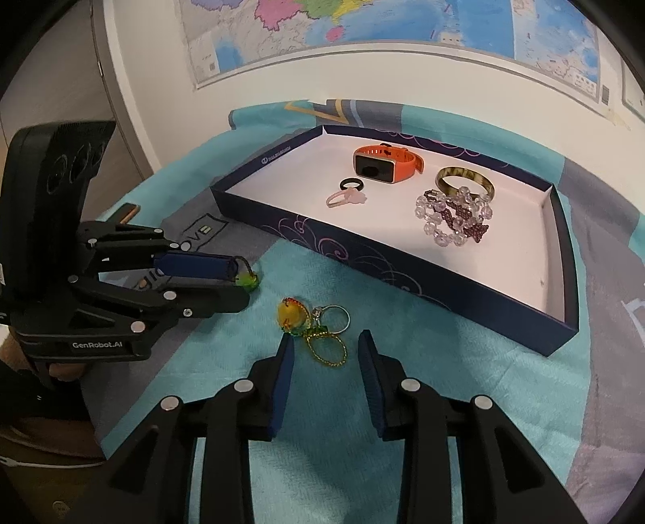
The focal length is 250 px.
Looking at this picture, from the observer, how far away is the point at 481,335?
118mm

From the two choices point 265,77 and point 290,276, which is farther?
point 265,77

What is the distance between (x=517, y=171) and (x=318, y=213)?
216 millimetres

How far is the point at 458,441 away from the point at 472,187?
236 mm

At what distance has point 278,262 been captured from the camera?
0.18 metres

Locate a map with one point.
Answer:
[363, 28]

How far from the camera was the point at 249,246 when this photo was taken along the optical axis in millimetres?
194

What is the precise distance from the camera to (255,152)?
0.33 metres

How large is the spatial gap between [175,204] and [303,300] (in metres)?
0.24

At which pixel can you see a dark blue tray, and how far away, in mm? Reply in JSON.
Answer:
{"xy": [363, 253], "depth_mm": 144}

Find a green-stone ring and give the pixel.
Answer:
(248, 279)

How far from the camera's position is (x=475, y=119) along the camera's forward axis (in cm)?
25.1

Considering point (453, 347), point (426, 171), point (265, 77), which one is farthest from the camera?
point (265, 77)

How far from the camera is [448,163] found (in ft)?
0.74

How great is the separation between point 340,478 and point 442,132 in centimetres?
39.8

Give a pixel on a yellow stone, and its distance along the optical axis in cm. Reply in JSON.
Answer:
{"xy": [292, 314], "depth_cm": 13.6}

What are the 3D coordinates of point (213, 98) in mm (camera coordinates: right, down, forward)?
(-317, -515, 515)

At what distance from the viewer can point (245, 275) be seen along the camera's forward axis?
0.533 feet

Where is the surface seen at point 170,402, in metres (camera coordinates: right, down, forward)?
(-0.051, 0.041, 0.062)

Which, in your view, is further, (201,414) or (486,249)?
(486,249)

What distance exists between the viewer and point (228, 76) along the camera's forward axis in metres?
0.43
